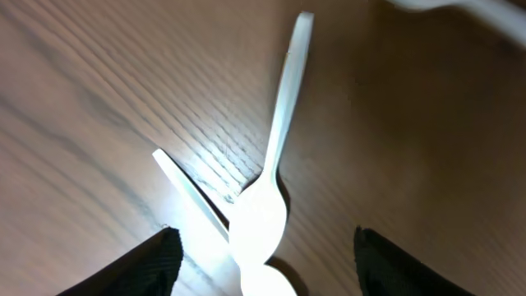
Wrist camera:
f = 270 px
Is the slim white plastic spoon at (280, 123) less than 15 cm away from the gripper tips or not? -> Yep
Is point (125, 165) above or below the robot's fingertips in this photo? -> Above
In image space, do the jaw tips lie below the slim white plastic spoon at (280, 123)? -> Yep
